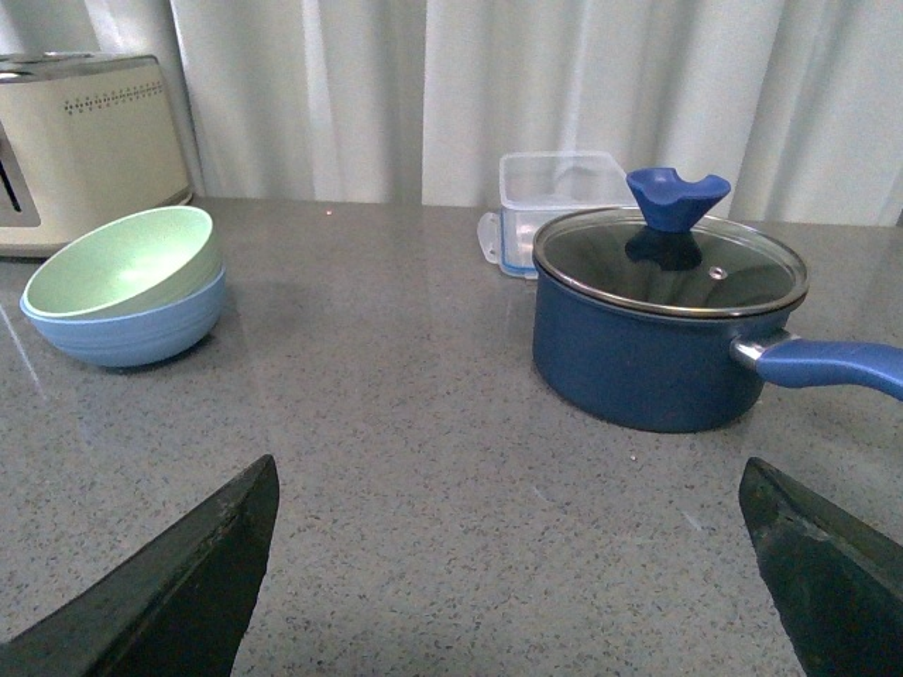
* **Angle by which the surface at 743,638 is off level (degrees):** 0°
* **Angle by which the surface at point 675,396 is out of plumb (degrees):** 5°
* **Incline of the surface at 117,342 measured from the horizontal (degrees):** 73°
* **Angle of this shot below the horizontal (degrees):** 31°
